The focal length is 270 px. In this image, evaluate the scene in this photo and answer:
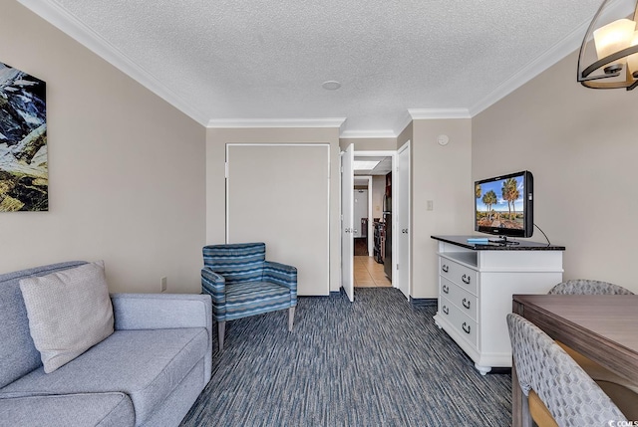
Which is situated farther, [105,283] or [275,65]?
[275,65]

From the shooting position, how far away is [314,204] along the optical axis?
369cm

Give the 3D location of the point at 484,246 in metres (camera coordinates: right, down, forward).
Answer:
(1.21, 0.24, 1.96)

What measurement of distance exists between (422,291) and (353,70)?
2.64 m

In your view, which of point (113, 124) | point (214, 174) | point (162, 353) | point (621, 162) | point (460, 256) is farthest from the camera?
point (214, 174)

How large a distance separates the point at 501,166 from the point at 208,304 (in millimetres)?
2935

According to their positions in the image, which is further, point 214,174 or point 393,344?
point 214,174

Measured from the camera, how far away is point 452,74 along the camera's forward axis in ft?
8.00

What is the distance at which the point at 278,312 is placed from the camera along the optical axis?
3182mm

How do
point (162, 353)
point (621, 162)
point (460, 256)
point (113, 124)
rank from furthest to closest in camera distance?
1. point (460, 256)
2. point (113, 124)
3. point (621, 162)
4. point (162, 353)

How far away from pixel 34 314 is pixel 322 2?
218 centimetres

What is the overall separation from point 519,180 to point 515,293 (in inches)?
33.9

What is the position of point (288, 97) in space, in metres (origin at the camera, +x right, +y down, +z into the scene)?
(-0.33, -1.26, 2.92)

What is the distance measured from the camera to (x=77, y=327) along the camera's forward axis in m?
1.34

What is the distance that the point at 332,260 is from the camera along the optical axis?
3.70 m

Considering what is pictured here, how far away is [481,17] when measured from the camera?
1718mm

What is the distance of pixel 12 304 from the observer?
1.22 meters

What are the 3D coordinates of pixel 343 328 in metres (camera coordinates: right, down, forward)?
(0.25, 1.18, 2.76)

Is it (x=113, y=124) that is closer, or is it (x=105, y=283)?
(x=105, y=283)

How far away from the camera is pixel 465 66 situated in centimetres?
231

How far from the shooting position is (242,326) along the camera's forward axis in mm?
2787

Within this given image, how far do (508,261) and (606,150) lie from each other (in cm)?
90

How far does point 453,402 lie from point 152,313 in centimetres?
197
